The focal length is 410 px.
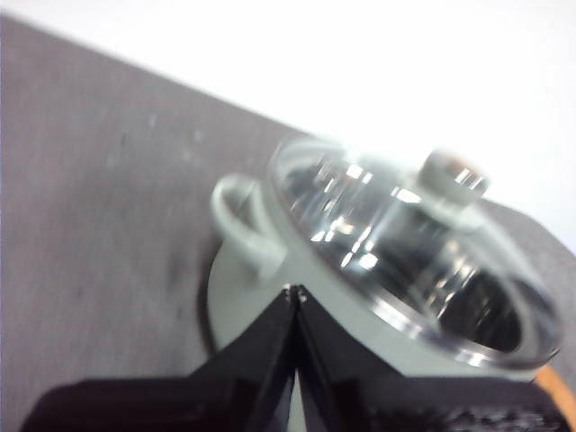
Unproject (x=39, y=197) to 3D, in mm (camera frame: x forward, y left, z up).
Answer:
(348, 216, 16)

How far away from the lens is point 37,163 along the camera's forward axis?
1.246ft

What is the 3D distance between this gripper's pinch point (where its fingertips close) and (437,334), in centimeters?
10.0

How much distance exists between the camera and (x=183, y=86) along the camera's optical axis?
2.379 ft

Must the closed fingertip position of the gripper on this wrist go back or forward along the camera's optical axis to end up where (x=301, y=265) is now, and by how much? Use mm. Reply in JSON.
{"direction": "forward", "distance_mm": 86}

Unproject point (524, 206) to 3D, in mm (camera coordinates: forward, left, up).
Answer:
(994, -555, 24)

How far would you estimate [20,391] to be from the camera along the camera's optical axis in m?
0.227

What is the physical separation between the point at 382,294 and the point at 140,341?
17.8cm

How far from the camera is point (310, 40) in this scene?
28.65 inches

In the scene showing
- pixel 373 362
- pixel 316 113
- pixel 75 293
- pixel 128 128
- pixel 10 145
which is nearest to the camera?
pixel 373 362

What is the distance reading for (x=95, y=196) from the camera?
0.382 m

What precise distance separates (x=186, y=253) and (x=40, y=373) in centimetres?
15.5

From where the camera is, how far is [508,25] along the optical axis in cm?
75.6

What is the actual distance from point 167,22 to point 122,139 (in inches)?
11.70

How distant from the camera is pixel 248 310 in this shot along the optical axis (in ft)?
0.838

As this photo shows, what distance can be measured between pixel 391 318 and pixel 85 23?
684 millimetres

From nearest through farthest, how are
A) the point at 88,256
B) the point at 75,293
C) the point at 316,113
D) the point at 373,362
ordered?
the point at 373,362, the point at 75,293, the point at 88,256, the point at 316,113

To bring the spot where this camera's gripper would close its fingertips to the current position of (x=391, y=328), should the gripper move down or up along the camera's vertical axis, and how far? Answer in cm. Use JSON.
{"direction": "down", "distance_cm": 2.7}

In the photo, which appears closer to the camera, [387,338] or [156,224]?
[387,338]

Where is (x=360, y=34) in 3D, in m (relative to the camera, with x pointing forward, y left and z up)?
(0.733, -0.117, 0.325)

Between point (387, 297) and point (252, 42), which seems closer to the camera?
point (387, 297)

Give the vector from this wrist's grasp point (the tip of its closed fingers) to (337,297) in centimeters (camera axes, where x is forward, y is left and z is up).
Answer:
(7.5, -2.2, -1.4)

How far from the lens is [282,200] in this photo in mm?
241

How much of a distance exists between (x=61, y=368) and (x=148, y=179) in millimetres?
235

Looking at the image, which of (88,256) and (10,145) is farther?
(10,145)

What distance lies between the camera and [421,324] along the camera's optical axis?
198mm

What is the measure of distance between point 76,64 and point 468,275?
583mm
